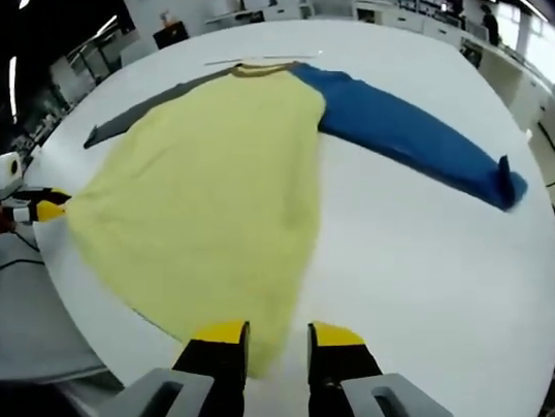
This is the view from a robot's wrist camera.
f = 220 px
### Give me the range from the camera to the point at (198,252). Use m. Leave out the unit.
0.174

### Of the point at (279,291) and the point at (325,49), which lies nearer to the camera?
point at (279,291)

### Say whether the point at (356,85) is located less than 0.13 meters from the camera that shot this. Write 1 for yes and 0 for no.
0

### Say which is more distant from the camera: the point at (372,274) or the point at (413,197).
point at (413,197)

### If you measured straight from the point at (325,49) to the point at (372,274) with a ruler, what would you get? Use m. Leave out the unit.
0.473

